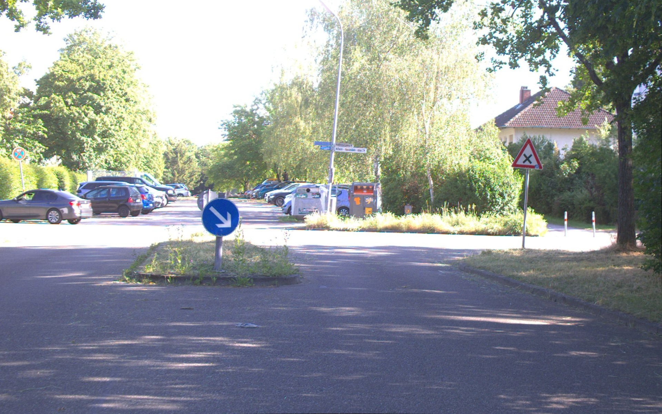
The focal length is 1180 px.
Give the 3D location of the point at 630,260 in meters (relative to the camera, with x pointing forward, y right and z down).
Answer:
(24.05, 6.14, 1.17)

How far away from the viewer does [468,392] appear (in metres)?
9.10

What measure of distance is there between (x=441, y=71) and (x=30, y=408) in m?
43.8

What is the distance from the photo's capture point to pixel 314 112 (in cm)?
7590

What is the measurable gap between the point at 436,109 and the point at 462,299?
35.0 m

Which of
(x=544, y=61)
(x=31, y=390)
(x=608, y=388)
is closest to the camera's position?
(x=31, y=390)

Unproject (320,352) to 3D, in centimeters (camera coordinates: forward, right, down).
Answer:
(1087, -8, 137)

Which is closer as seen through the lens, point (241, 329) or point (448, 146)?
point (241, 329)

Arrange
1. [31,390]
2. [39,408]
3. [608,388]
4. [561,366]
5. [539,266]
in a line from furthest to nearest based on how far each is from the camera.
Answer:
[539,266] → [561,366] → [608,388] → [31,390] → [39,408]

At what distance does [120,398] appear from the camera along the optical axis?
27.8ft

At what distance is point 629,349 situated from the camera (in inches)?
479

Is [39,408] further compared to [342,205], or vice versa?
[342,205]

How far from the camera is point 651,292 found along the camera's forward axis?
16.9 m

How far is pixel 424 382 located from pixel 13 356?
376 centimetres

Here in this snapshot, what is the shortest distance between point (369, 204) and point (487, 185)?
511cm

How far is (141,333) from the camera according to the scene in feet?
39.7

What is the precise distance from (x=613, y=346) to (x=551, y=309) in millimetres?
3831

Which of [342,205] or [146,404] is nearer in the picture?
[146,404]

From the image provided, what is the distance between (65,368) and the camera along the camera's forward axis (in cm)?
977

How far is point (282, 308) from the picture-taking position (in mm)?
14718

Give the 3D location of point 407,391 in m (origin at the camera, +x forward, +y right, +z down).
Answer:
(9.04, 0.60, 1.43)

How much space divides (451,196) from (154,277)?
1369 inches

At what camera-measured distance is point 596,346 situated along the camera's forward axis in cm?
1224
